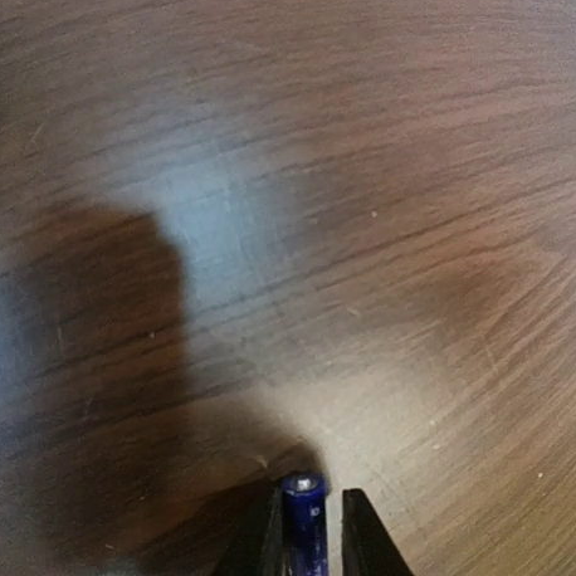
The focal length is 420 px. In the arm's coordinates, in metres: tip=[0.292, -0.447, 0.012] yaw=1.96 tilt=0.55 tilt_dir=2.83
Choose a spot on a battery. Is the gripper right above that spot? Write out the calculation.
Battery: pixel (303, 488)
Spot straight below the gripper: (312, 506)
Gap right in the picture: about -0.003 m
Gap up in the picture: about 0.006 m
Picture right, in the arm's axes = (cos(yaw), sin(yaw)) = (cos(1.96), sin(1.96)) = (-0.379, 0.925)
Picture up, in the arm's axes = (-sin(yaw), cos(yaw)) = (-0.925, -0.379)
Move = gap right * picture right + gap up * picture up = -0.003 * (-0.379, 0.925) + 0.006 * (-0.925, -0.379) = (-0.004, -0.005) m
Target = tip + move = (0.292, -0.447) + (-0.004, -0.005) = (0.288, -0.452) m
Distance to move = sqrt((-0.004)^2 + (-0.005)^2) = 0.006 m
Lined up (within 0.02 m)? 0.006 < 0.02, so yes
